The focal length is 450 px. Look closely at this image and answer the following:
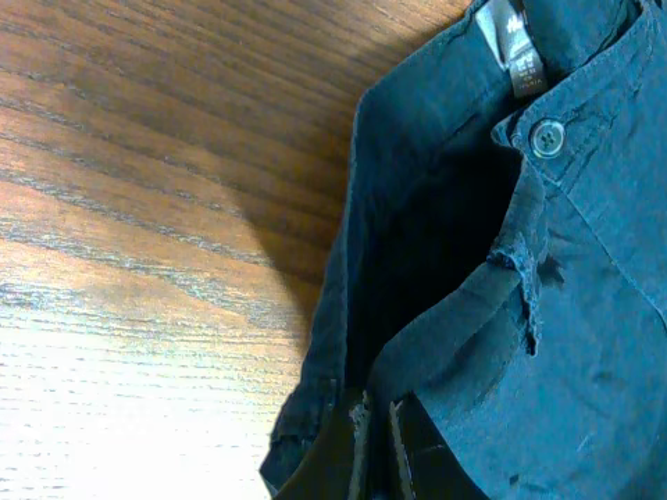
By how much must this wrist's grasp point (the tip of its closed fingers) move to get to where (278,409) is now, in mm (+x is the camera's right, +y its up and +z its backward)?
(-30, -30, -88)

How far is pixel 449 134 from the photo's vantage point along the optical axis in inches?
7.22

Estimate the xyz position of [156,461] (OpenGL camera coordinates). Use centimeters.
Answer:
(-6.3, -7.6, -16.8)

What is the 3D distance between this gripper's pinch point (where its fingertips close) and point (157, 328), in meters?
0.099

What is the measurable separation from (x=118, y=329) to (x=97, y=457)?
0.044 metres

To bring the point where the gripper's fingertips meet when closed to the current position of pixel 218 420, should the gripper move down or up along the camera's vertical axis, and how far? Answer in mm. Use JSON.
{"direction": "down", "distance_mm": 31}

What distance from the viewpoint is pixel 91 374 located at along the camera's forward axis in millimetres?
158

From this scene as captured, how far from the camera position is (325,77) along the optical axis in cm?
17.9

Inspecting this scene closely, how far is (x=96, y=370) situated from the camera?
0.159 meters

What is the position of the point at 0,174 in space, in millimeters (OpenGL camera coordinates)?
(-99, 23, -145)

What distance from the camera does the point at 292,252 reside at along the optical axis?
0.591 ft

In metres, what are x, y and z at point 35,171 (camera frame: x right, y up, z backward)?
(-0.092, 0.024, -0.148)

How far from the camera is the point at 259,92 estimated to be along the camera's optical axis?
17.0 centimetres

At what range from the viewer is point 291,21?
173 mm

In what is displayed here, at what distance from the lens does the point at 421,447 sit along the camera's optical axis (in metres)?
0.067

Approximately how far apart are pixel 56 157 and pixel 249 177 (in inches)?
2.36

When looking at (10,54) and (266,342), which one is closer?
(10,54)

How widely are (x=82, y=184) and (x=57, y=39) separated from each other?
0.044 meters

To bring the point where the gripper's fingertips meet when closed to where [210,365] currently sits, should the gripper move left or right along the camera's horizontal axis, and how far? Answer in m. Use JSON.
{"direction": "left", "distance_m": 0.054}

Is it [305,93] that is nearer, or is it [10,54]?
[10,54]

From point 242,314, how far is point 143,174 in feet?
0.198

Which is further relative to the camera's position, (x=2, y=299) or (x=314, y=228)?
(x=314, y=228)

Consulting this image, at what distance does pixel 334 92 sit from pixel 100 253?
4.05 inches

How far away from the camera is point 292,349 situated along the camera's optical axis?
18.3 centimetres
